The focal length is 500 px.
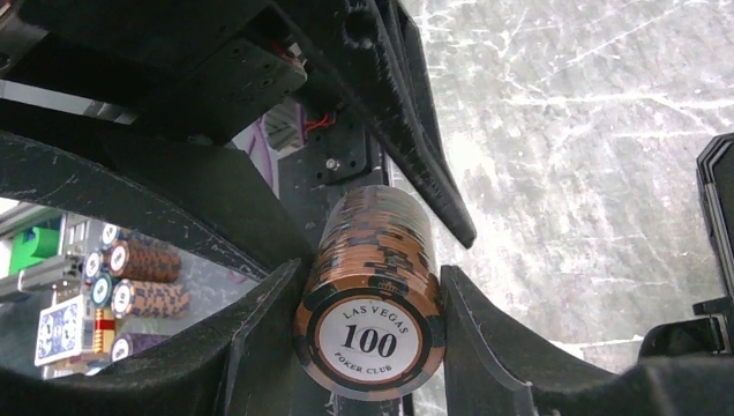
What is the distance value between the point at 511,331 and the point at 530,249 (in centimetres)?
29.2

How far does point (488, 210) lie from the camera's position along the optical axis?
0.395m

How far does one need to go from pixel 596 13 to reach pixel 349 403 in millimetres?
374

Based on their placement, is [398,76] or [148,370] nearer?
[148,370]

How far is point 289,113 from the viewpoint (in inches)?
21.27

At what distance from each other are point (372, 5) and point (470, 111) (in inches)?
12.98

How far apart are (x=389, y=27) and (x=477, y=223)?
270 millimetres

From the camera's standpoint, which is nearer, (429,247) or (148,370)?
(148,370)

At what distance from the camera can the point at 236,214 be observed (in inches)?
6.11

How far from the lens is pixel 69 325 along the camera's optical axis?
23.31 inches

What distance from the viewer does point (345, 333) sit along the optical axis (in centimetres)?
12.9

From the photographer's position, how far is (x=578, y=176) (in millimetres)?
361

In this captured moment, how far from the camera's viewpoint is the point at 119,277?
55.2cm

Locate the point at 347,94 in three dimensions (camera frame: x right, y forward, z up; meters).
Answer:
(-0.005, 0.123, 0.028)

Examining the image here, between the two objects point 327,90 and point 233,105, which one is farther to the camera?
point 327,90

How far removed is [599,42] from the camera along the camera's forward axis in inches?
14.81

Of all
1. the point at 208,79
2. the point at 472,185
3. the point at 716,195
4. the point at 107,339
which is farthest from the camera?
the point at 107,339

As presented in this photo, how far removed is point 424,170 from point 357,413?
331mm

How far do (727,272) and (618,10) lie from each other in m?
0.221

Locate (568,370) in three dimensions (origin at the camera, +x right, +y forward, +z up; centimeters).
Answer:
(2.9, 7.0, -2.3)

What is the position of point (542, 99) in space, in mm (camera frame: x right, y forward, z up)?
(140, 391, 86)

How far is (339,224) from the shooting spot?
156 mm

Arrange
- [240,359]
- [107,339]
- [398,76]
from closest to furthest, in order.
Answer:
1. [240,359]
2. [398,76]
3. [107,339]
